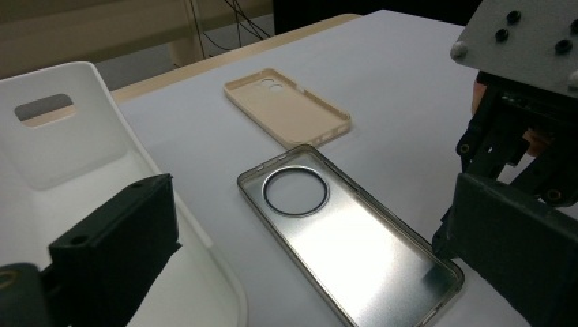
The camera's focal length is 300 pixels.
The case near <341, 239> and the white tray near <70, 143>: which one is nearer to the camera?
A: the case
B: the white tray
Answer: A
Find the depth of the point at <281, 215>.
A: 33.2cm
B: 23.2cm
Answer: B
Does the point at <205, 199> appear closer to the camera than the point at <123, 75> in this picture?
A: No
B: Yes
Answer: B
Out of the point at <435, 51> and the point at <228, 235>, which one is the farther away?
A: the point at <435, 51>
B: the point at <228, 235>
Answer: A
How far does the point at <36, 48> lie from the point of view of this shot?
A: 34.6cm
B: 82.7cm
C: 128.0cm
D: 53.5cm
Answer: C
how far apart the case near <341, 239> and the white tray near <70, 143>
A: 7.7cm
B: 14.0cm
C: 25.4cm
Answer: C
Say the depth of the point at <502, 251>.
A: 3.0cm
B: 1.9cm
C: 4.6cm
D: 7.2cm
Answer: D
